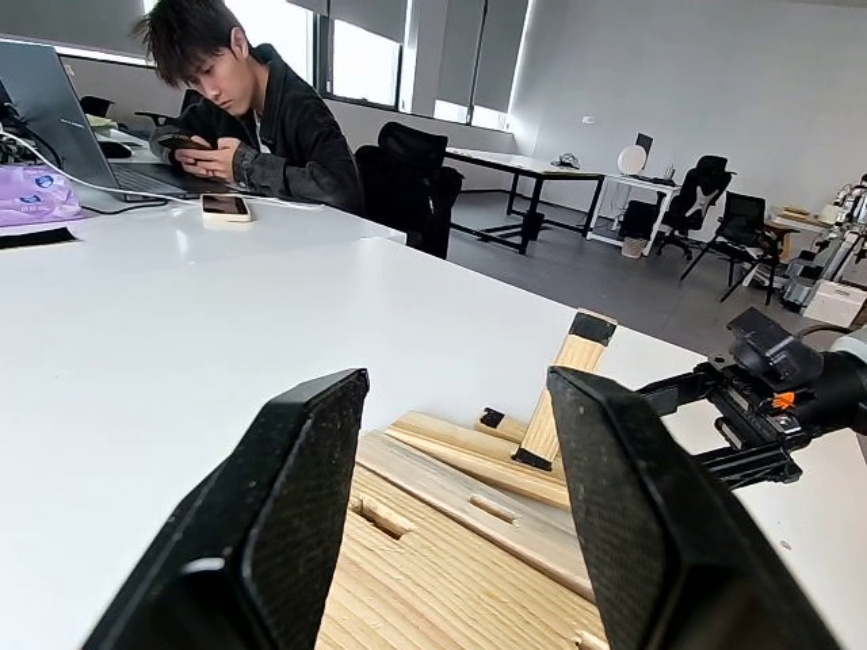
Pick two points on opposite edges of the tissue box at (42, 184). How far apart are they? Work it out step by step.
Real size ≈ 8.0 cm
Edges: (42, 165), (42, 222)
Apparent size = 222 - 165 = 57 px
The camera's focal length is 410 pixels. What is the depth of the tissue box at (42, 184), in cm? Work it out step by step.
Distance from the camera = focal length × real size / apparent size = 410 × 8.0 / 57 = 57.5 cm
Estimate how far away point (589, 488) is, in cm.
7.5
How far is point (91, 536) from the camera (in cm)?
23.3
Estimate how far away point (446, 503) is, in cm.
25.7
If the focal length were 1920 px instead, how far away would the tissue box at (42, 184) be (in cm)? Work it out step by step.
Distance from the camera = focal length × real size / apparent size = 1920 × 8.0 / 57 = 269.5 cm
